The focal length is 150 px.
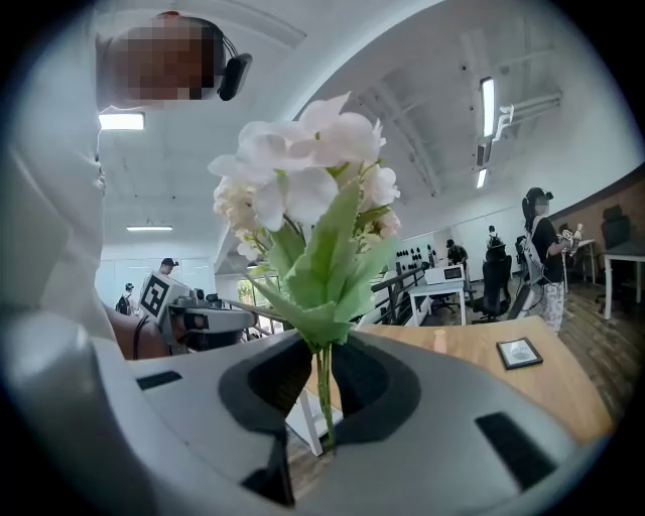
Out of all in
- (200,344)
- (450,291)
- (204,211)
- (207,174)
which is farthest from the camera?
(204,211)

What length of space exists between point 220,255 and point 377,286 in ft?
12.25

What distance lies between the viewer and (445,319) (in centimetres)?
215.9

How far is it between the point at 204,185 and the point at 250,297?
5.81m

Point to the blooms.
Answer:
[301,166]

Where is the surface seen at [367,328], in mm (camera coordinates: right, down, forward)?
(353, 564, 1114)

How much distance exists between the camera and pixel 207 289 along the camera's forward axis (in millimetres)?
3974

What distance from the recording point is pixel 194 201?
124.43 inches

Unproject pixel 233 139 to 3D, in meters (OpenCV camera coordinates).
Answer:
(-1.474, -1.936, 1.928)

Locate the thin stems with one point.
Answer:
[324, 388]

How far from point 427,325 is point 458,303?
1115mm

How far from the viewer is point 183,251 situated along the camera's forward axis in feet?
12.31

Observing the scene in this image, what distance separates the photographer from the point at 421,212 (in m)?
5.16

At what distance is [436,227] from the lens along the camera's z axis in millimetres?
4826

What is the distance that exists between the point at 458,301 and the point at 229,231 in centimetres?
474.9

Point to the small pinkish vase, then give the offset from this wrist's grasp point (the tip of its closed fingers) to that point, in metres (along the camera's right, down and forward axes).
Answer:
(437, 341), offset (0.488, 0.300, 0.391)

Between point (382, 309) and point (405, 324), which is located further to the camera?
point (382, 309)

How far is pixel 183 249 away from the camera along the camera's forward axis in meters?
3.75

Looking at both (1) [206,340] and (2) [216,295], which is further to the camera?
(2) [216,295]

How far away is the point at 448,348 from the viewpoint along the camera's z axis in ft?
1.76
